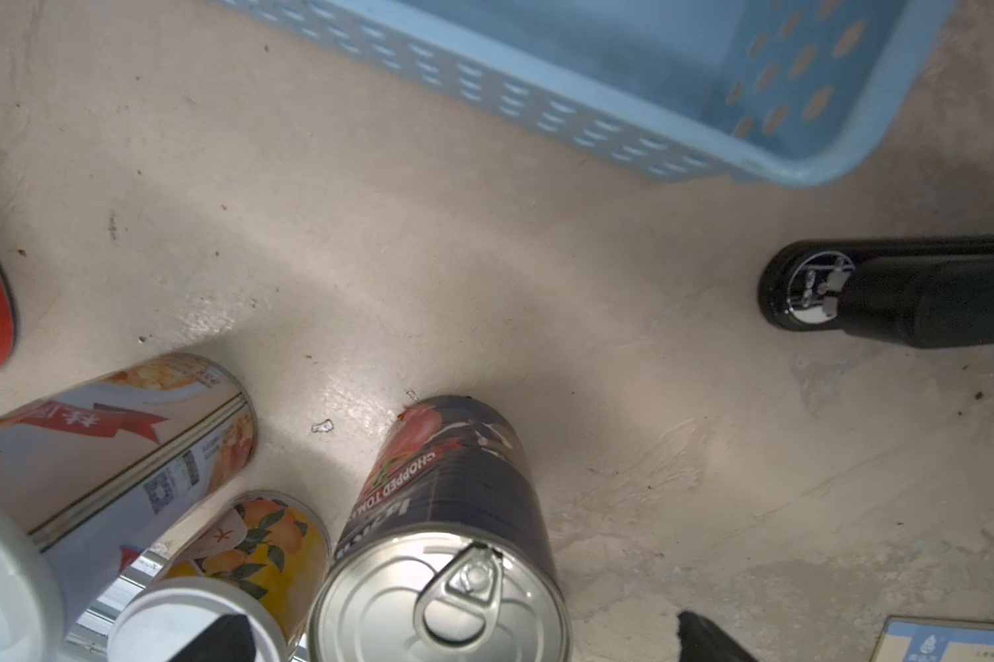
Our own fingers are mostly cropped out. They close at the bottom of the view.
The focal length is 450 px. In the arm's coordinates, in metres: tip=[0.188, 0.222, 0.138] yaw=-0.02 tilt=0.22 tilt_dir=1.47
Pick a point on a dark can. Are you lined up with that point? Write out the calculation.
Dark can: at (441, 645)
Going straight down, the gripper lands at: (464, 569)
Gap right in the picture ≈ -0.006 m
Gap up in the picture ≈ -0.022 m
Picture right, in the arm's axes = (cos(yaw), sin(yaw)) = (cos(-0.02), sin(-0.02)) = (1.000, -0.020)
Picture up, in the arm's axes = (-sin(yaw), cos(yaw)) = (0.020, 1.000)
Move = gap right * picture right + gap up * picture up = -0.006 * (1.000, -0.020) + (-0.022) * (0.020, 1.000) = (-0.006, -0.022) m
Target = tip + move = (0.188, 0.222) + (-0.006, -0.022) = (0.182, 0.200) m
Distance to move = sqrt((-0.006)^2 + (-0.022)^2) = 0.023 m
Lined up (within 0.02 m)? 0.023 >= 0.02, so no
